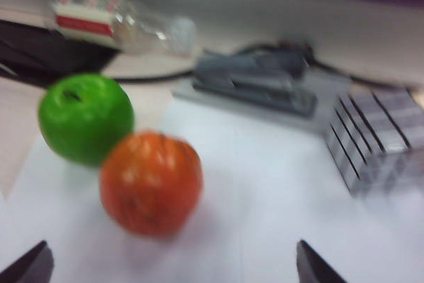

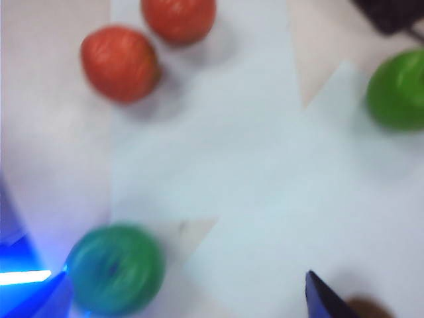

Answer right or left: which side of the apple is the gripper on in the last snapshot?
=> left
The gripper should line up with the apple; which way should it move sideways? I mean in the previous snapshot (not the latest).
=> left
